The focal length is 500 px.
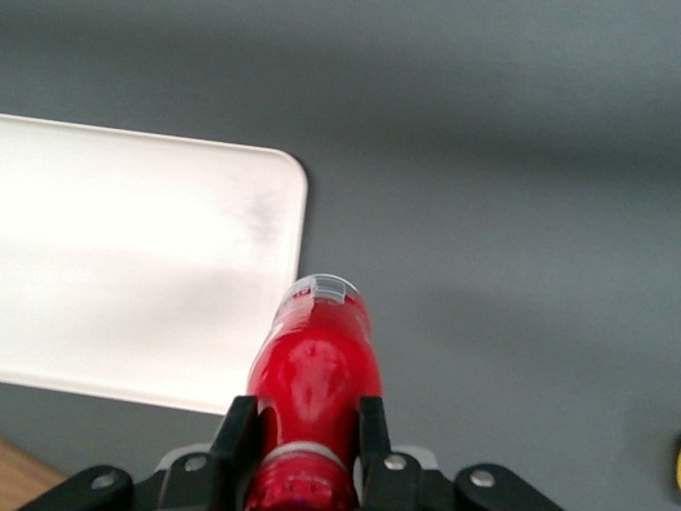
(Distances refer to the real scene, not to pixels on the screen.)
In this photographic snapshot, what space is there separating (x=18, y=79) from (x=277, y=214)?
0.276 metres

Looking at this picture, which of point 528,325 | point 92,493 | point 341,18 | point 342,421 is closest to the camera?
point 92,493

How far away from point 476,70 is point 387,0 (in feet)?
0.335

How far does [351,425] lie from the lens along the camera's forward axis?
0.135m

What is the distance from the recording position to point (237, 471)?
0.402ft

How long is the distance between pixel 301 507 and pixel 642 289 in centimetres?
47.9

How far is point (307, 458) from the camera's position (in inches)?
4.54

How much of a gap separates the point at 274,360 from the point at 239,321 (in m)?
0.349

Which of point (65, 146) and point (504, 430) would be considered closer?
point (65, 146)

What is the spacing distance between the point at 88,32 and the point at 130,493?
47.3 centimetres

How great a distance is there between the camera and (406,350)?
492 millimetres

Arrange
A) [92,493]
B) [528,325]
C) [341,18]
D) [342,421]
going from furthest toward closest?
[528,325]
[341,18]
[342,421]
[92,493]

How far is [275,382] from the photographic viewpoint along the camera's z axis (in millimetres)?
143

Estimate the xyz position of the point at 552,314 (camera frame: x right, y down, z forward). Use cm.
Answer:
(20.6, 5.7, 48.5)

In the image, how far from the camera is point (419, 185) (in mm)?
469

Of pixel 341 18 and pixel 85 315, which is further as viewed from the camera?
pixel 85 315

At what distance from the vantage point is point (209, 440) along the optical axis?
508mm

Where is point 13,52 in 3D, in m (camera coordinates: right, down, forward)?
(-0.307, -0.191, 0.455)

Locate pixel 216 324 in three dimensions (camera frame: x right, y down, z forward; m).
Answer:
(-0.123, 0.068, 0.490)

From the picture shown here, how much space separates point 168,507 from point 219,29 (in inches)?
17.65

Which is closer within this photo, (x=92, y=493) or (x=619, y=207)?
(x=92, y=493)

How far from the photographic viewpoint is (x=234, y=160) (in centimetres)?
46.7

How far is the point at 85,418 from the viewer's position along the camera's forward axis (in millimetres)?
506
